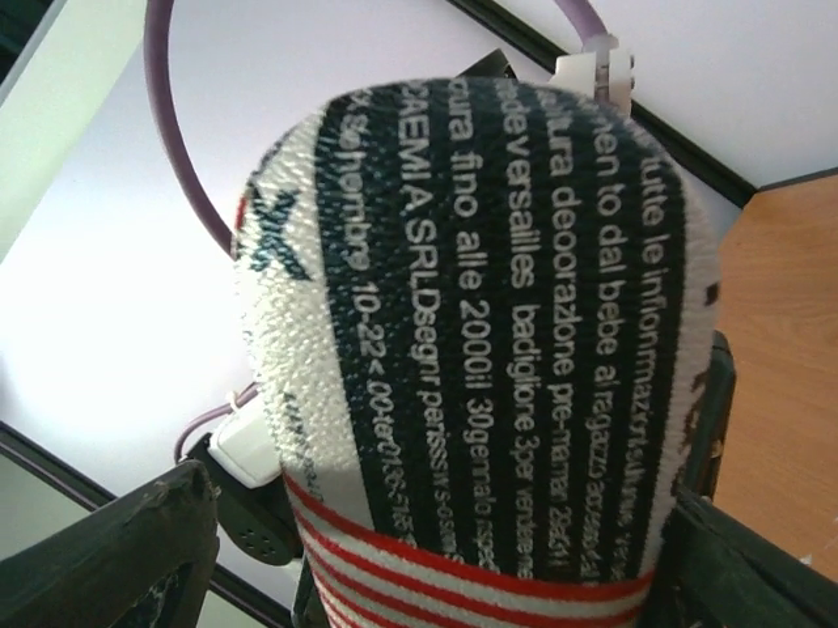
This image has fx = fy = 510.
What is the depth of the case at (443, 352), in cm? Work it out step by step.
Real size: about 5.5 cm
Edges: (250, 352), (710, 352)
Apparent size = 710 - 250 = 460 px
Distance = focal length * real size / apparent size = 510 * 5.5 / 460 = 6.1 cm
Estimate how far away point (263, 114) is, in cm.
79.5
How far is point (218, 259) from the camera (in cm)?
80.6
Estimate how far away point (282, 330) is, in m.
0.06
